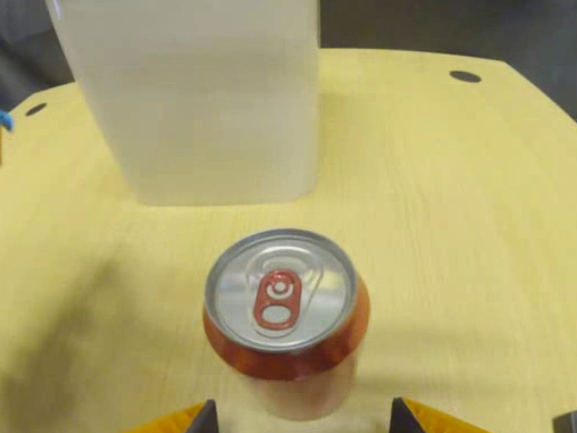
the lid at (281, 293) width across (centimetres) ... 5
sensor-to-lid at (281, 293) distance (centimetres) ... 12
